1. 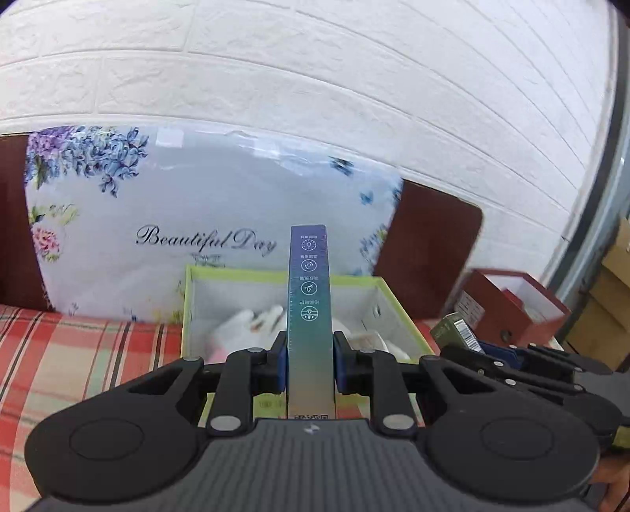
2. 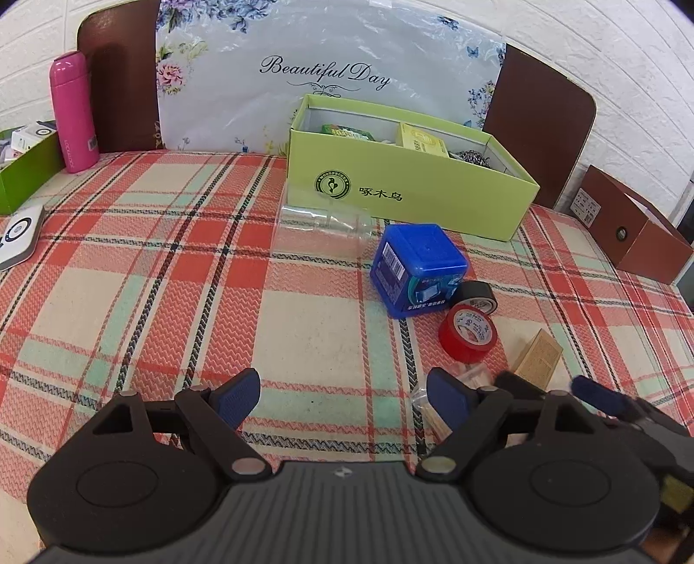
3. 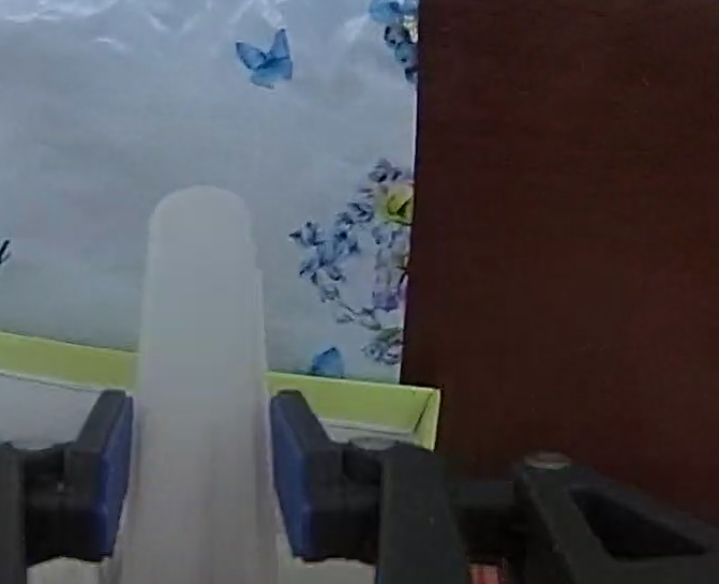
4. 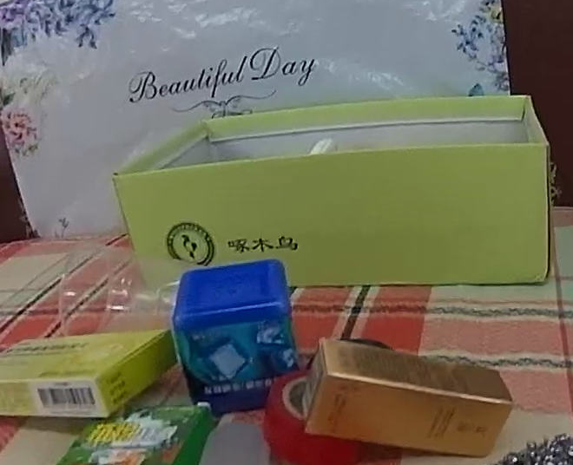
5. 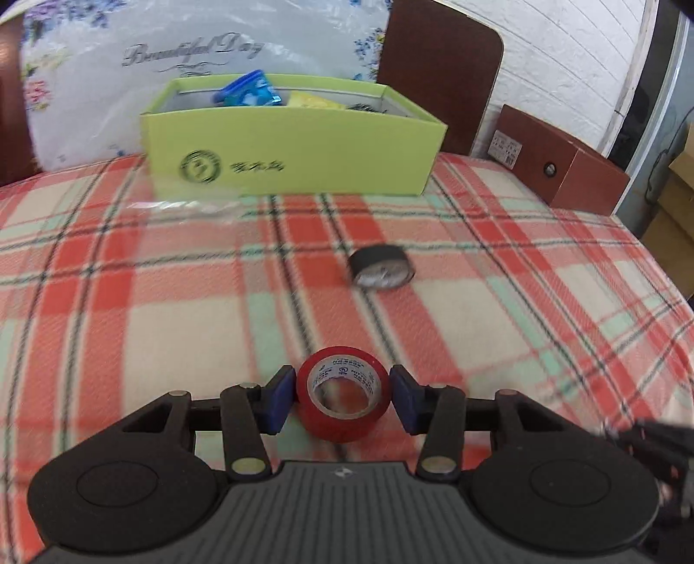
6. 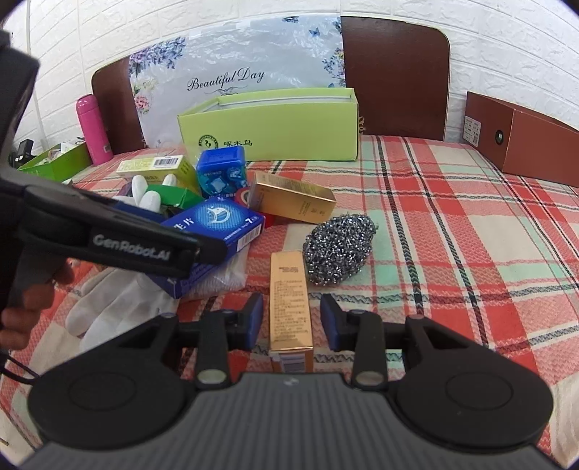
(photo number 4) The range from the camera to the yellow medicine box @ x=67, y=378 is 11.2 inches.
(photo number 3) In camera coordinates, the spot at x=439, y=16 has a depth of 9.6 inches.
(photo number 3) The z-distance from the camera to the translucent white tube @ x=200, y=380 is 5.5 inches.
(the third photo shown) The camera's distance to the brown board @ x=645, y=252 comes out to 10.7 inches.
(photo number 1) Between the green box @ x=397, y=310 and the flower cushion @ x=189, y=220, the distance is 11.4 inches.
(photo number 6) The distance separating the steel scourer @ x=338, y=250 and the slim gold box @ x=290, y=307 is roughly 2.3 inches.
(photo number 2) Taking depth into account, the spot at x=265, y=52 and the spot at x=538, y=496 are 18.4 inches apart.
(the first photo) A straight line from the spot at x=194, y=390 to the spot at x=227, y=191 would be 10.4 inches long.
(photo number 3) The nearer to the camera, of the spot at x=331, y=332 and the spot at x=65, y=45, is the spot at x=65, y=45.
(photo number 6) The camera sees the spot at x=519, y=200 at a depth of 10.8 inches.
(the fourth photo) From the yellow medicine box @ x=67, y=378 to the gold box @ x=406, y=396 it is 6.2 inches.
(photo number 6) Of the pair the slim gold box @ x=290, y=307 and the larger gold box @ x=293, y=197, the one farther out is the larger gold box.
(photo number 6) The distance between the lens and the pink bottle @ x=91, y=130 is 19.9 inches.
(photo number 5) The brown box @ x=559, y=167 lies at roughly 14.9 inches from the camera.
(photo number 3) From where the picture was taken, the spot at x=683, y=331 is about 11.1 inches away.
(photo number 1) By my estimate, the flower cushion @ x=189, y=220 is 12.2 inches from the camera.
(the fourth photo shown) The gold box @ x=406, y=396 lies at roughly 9.3 inches from the camera.
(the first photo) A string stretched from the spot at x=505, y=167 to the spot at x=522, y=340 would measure 12.7 inches.
